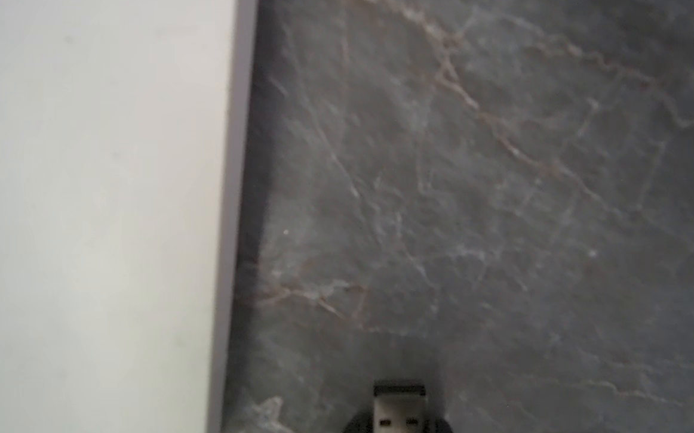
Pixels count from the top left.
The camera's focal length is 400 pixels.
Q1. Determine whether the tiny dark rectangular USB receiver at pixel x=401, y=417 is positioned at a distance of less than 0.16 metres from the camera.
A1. yes

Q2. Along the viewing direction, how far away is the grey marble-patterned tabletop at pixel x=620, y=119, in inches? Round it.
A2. 3

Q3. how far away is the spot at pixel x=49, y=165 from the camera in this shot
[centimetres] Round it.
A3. 7

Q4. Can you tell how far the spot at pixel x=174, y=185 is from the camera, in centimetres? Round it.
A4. 7

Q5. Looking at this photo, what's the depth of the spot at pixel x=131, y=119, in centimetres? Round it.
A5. 6

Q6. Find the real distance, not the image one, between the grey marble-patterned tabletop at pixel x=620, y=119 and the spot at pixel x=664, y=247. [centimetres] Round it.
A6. 3

